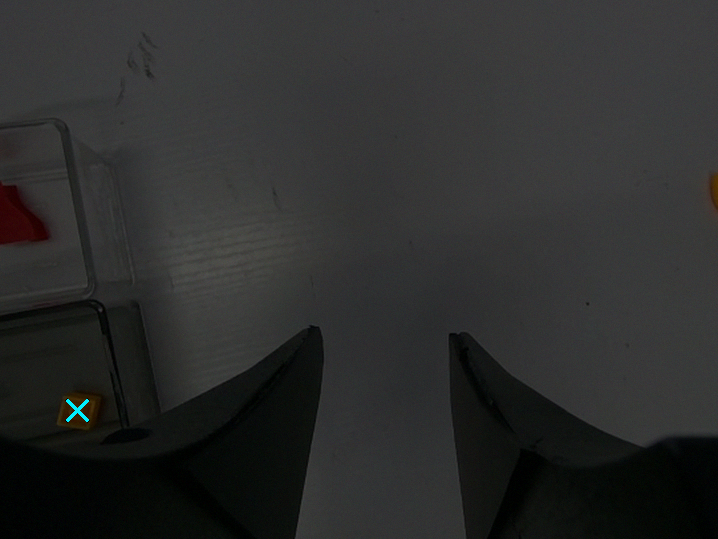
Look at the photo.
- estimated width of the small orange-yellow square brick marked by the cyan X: 2.1 cm.
